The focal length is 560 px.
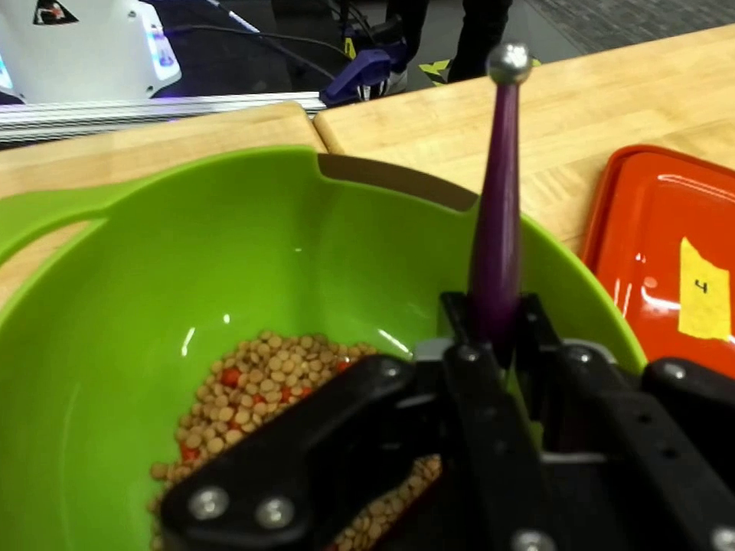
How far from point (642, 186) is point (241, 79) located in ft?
1.584

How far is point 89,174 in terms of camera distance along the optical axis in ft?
1.015

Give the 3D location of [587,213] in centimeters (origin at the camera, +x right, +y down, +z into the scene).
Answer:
(12.8, -3.6, 31.9)

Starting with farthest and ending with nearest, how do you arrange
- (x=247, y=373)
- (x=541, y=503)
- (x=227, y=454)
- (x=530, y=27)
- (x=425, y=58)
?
(x=530, y=27), (x=425, y=58), (x=247, y=373), (x=227, y=454), (x=541, y=503)

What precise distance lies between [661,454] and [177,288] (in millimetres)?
175

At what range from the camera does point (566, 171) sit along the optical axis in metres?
0.341

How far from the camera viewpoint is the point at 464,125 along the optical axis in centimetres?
36.0

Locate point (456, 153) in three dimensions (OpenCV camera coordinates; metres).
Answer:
(0.055, -0.075, 0.343)

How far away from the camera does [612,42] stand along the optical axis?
7.327 feet

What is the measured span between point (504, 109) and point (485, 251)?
38 millimetres

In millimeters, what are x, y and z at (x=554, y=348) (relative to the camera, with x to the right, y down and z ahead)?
(45, 18, 133)

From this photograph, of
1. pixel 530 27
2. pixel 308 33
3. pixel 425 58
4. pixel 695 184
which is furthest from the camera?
pixel 530 27

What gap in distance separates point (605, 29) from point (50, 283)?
2598 mm

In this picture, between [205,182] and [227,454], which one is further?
[205,182]

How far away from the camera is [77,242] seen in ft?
0.586

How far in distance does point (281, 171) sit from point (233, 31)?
0.572 meters

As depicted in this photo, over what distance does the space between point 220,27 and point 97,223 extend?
59.2 centimetres

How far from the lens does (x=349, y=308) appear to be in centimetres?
24.1

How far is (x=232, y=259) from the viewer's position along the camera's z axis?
22.2 centimetres

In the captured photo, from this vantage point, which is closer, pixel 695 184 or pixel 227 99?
pixel 695 184

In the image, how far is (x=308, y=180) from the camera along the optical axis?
210 mm

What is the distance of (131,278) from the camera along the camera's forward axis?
0.199 m
